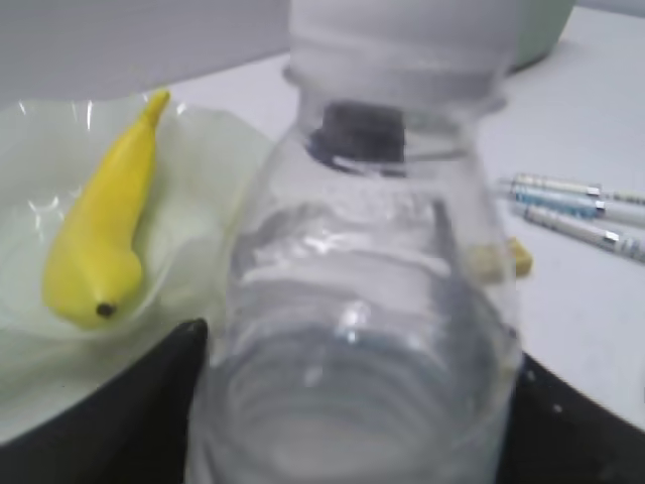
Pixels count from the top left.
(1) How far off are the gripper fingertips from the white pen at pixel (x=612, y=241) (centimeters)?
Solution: The gap is 21.6 cm.
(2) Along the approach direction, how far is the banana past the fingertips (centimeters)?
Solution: 5.3 cm in the pointing direction.
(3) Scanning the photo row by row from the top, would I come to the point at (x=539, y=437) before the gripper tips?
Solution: No.
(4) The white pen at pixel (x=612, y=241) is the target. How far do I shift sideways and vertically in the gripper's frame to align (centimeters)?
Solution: The gripper should go 15.3 cm right and 3.0 cm down.
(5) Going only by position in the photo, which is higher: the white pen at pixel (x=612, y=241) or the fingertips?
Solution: The white pen at pixel (x=612, y=241) is higher in the photo.
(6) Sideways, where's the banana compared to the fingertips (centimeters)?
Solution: Approximately 8.2 cm left.
